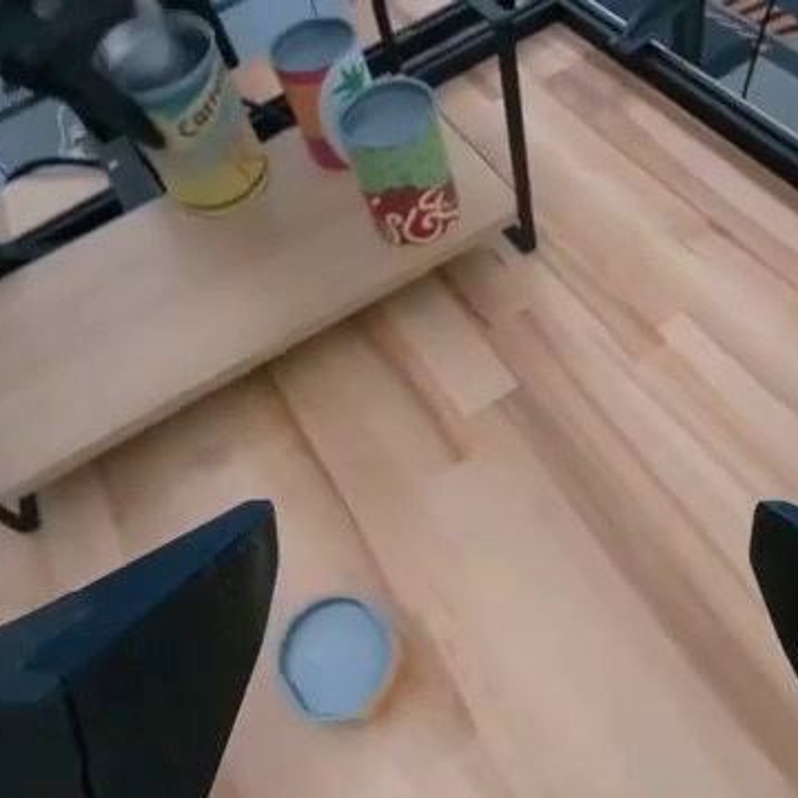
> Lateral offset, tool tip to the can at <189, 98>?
0.158 meters to the left.
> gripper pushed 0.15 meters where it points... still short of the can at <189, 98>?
yes
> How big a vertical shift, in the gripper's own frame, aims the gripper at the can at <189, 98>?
Roughly 0.075 meters up.
